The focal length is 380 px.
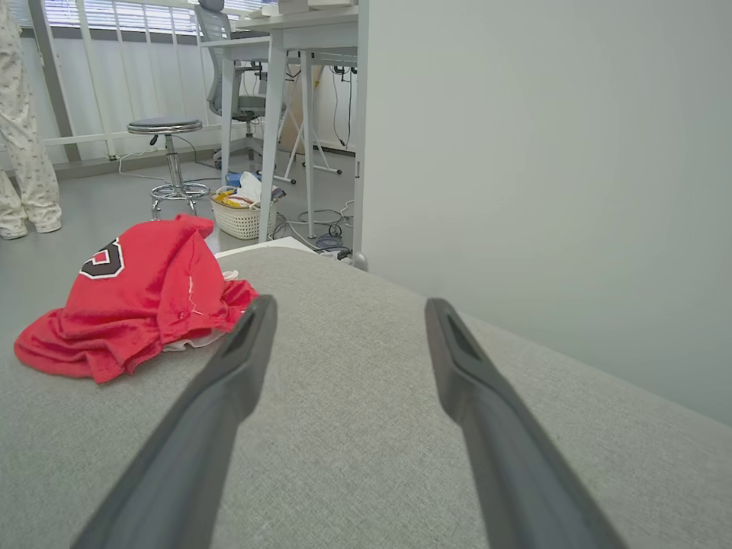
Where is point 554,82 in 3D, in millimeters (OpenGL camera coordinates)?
(248, 253, -504)

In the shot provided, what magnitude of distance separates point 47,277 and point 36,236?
19.92 inches

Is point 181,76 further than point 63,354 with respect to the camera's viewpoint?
Yes

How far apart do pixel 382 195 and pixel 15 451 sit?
67.9 cm

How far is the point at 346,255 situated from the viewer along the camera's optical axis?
136.2 centimetres

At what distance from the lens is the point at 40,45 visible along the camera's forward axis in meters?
2.024

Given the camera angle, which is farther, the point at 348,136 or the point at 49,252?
the point at 348,136

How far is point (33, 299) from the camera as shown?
1.127m

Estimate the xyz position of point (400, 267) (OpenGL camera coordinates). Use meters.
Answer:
(0.074, 0.016, -0.815)

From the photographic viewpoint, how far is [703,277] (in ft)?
1.545

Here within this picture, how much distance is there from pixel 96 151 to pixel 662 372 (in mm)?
3219

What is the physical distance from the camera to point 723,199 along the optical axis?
0.433 meters

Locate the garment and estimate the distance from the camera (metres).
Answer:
(139, 305), 0.370 metres

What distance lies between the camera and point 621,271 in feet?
1.740

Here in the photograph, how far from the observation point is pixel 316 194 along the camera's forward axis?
2.262 meters

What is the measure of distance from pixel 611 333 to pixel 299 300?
45.3 centimetres

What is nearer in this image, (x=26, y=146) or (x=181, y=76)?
(x=26, y=146)

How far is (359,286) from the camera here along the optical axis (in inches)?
20.33
